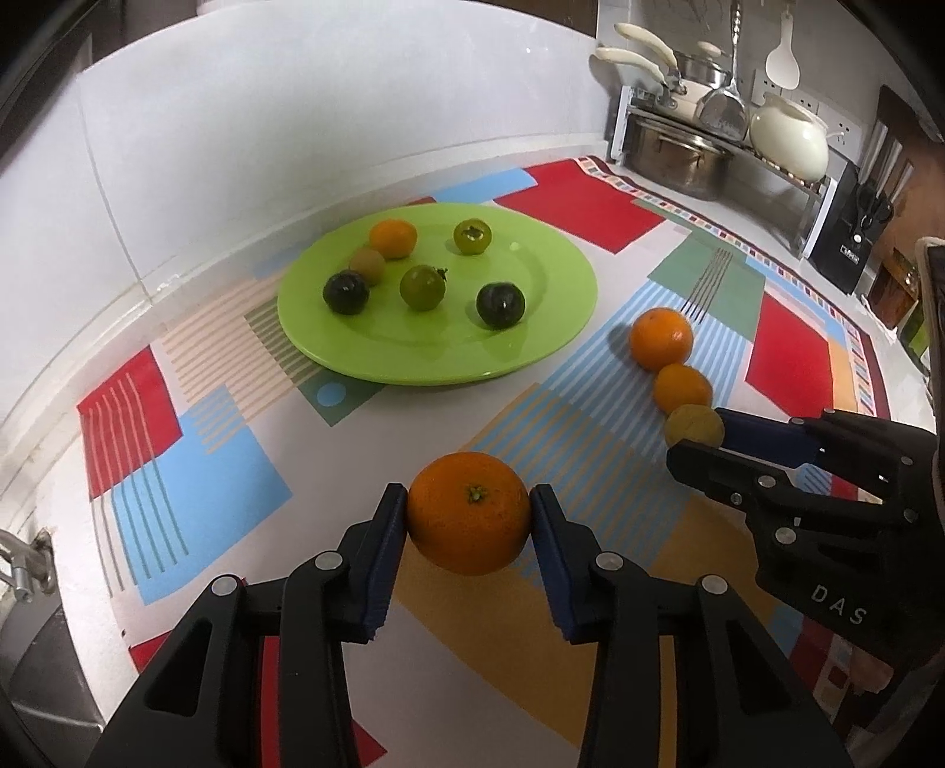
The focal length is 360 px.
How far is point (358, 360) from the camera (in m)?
0.175
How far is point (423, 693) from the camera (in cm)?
10.0
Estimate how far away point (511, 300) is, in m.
0.195
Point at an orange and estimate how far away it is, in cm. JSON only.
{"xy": [468, 513], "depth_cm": 9.9}
